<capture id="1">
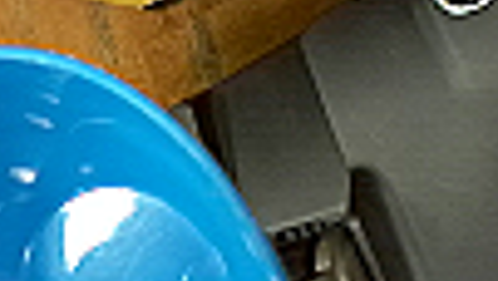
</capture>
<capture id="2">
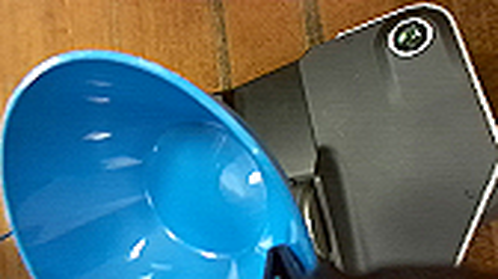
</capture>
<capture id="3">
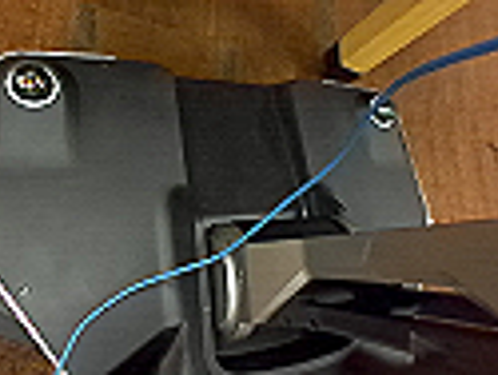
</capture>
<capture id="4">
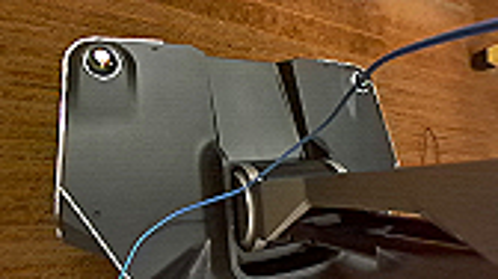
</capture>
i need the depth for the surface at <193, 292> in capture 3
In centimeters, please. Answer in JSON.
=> {"estimate_cm": 40.7}
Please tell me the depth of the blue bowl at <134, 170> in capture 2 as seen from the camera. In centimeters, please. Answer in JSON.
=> {"estimate_cm": 18.7}
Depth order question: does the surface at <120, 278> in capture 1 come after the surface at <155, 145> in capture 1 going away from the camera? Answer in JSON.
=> {"estimate": true}
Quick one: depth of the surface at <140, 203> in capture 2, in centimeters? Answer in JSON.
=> {"estimate_cm": 19.2}
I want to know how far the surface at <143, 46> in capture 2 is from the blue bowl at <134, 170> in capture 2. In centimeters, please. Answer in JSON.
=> {"estimate_cm": 111.5}
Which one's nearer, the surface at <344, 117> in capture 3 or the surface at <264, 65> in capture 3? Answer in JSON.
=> {"estimate": "surface at <344, 117> in capture 3"}
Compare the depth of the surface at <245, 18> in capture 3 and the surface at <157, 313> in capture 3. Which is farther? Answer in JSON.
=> {"estimate": "surface at <245, 18> in capture 3"}
